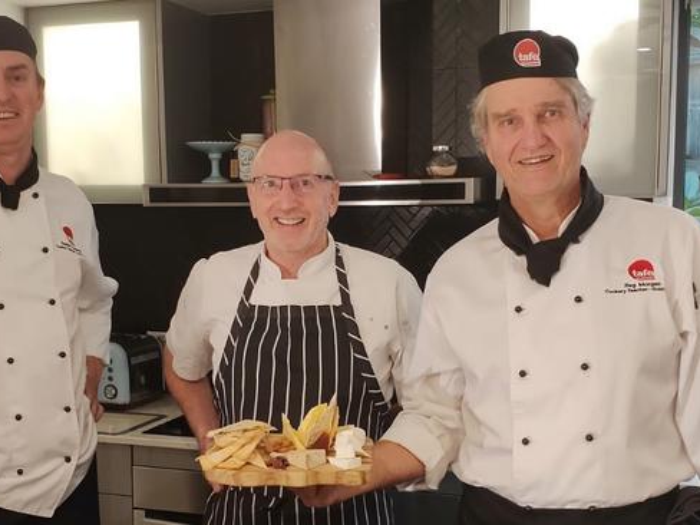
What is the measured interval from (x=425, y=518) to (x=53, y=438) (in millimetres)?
1171

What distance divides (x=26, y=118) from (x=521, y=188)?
39.8 inches

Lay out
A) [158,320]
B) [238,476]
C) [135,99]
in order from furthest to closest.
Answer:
[158,320]
[135,99]
[238,476]

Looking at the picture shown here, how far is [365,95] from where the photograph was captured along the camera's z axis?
2.57 m

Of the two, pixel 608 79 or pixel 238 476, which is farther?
pixel 608 79

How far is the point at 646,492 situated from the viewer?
1305 millimetres

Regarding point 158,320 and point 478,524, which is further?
point 158,320

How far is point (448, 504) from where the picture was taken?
2.38m

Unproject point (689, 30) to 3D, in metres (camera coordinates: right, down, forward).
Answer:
(1.09, -0.75, 2.70)

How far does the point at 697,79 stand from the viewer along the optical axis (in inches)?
110

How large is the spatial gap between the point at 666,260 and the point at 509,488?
1.47 feet

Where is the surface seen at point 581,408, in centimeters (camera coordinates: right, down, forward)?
(37, 23, 132)

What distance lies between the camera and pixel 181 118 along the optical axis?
113 inches

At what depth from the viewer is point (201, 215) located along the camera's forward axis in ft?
10.5

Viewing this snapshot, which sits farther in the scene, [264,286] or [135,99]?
[135,99]

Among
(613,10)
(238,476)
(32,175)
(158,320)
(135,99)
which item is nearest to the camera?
(238,476)

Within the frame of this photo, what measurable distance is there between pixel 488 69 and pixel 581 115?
0.57 feet

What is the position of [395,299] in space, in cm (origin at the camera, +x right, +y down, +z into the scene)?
(10, 8, 180)

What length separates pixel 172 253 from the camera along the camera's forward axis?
3.26 m

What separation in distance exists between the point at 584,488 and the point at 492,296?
34 cm

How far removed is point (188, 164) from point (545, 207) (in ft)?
5.76

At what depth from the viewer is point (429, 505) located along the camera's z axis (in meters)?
2.40

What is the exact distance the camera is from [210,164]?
9.72ft
